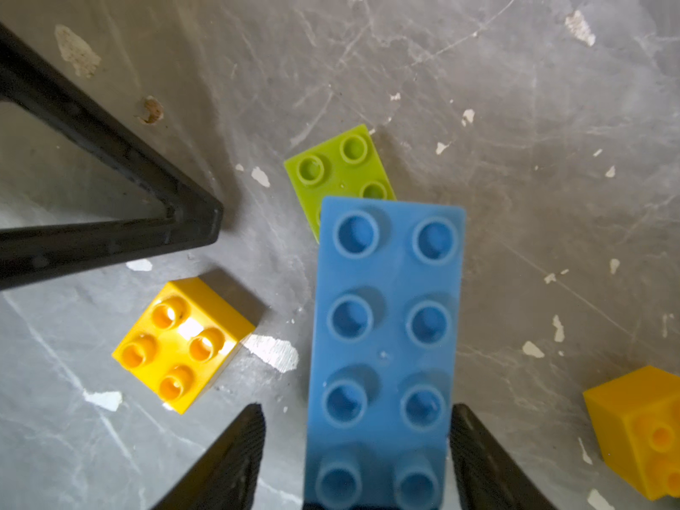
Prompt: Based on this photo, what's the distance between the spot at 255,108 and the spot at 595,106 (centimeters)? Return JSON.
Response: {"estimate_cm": 14.6}

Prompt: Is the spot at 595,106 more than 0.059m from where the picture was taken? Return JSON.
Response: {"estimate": true}

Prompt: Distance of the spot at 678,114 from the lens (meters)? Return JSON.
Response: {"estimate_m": 0.119}

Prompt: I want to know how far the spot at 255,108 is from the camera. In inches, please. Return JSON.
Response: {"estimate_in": 4.7}

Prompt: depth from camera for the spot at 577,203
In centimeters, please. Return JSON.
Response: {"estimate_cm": 12.0}

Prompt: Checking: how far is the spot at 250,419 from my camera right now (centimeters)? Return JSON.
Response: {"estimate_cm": 8.6}

